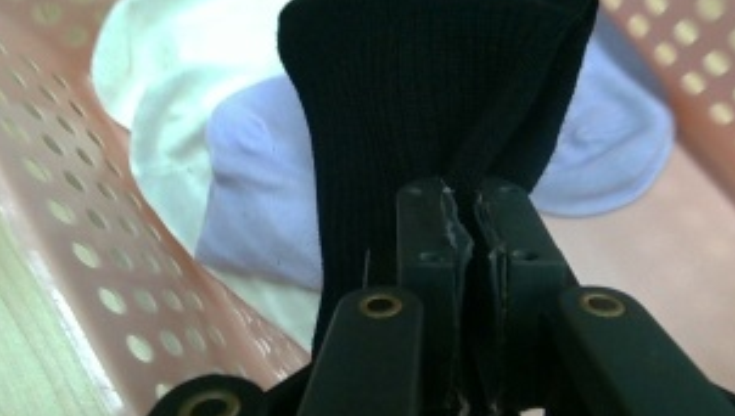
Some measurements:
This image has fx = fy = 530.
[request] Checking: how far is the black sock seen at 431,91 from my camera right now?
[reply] 10.8cm.
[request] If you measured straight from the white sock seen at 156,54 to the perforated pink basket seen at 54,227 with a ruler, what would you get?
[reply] 10.4cm.
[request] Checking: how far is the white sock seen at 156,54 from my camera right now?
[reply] 22.5cm.
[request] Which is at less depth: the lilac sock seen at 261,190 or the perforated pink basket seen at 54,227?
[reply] The perforated pink basket.
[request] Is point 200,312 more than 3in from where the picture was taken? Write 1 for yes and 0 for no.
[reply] 1
